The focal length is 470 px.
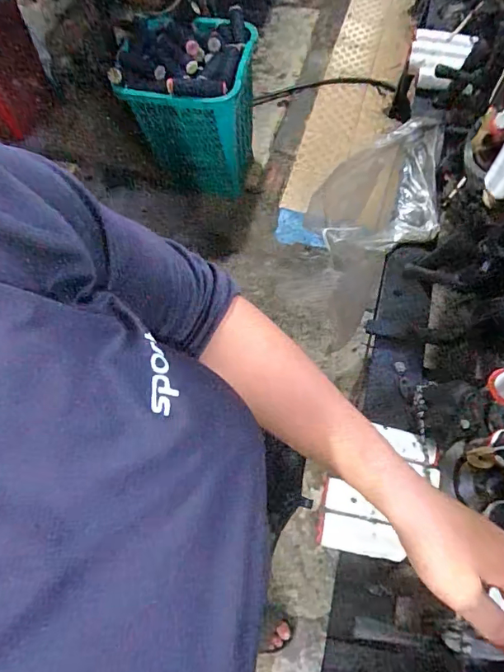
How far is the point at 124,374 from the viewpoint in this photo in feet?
0.83

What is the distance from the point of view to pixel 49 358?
0.22 meters

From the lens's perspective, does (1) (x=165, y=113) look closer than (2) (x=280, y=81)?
Yes

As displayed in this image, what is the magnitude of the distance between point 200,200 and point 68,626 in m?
1.67

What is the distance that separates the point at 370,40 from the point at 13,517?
7.602ft

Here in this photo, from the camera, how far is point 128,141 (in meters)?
1.63

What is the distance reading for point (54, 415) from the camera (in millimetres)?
221

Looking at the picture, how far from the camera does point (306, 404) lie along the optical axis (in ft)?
1.22

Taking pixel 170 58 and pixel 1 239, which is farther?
pixel 170 58

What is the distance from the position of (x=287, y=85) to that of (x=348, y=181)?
1107 millimetres

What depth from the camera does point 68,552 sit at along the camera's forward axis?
8.42 inches

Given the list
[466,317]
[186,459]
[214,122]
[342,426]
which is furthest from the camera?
[214,122]

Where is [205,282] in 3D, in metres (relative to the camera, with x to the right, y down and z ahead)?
(-0.037, -0.045, 0.383)

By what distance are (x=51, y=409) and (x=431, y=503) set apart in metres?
0.26

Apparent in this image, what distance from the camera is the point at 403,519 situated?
330 millimetres

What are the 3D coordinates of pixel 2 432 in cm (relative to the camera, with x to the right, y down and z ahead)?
(-10.0, 3.8, 20.3)

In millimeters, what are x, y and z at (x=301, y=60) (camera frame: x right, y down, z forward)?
(225, -1257, 2008)

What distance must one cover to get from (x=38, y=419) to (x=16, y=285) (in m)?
0.06

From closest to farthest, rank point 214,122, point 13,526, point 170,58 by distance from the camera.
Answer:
point 13,526 → point 170,58 → point 214,122

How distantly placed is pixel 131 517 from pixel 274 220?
156.3cm

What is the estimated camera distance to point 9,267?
0.694 feet

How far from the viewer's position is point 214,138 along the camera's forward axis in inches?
58.81

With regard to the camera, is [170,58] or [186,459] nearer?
[186,459]
